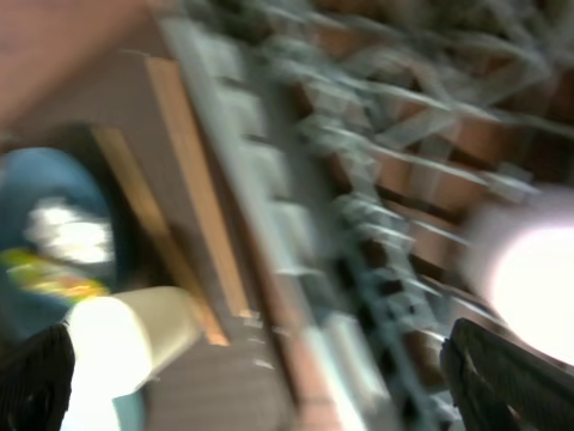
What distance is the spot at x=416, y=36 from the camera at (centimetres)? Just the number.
25.1
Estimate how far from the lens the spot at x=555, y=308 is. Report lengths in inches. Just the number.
6.0
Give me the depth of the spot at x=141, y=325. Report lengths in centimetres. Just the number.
27.0
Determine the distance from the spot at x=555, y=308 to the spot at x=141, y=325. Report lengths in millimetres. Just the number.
240
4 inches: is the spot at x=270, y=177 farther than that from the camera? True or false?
true
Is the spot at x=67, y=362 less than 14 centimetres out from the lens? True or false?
true
